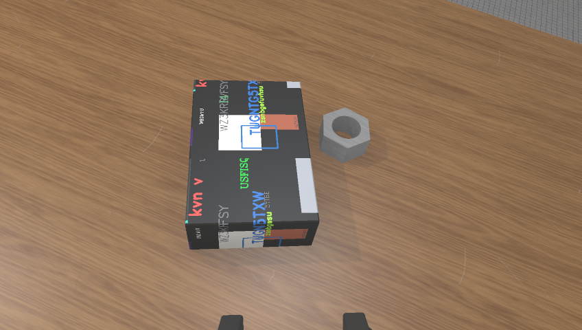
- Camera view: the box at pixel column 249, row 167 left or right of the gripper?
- Left
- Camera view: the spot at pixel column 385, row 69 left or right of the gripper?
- Right
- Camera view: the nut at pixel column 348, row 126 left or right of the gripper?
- Right
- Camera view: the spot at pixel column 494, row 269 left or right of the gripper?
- Right
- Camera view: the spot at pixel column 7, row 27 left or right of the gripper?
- Left
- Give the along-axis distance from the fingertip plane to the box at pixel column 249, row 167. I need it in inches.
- 6.6 in
